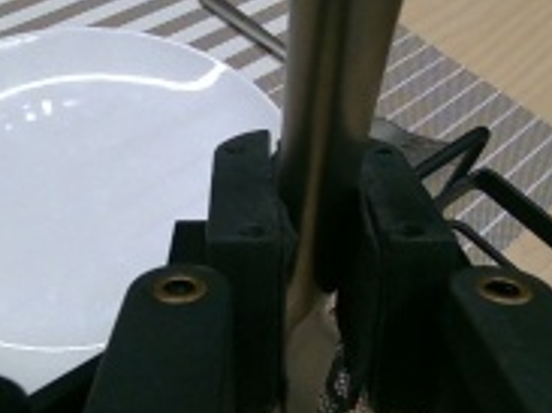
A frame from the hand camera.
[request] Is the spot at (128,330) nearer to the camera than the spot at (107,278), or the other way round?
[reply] The closer one is the spot at (128,330).
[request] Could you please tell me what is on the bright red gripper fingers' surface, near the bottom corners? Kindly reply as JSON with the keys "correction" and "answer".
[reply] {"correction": "The gripper fingers are black, not bright red.", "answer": "Brass-coloured metal rings"}
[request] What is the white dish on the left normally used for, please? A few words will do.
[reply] Serving food
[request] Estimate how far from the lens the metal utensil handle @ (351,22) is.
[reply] It's about 2.6 inches away.
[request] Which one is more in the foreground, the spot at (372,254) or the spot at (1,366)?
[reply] Closer: the spot at (372,254)
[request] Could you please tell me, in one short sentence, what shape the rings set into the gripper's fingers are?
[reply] The rings are round.
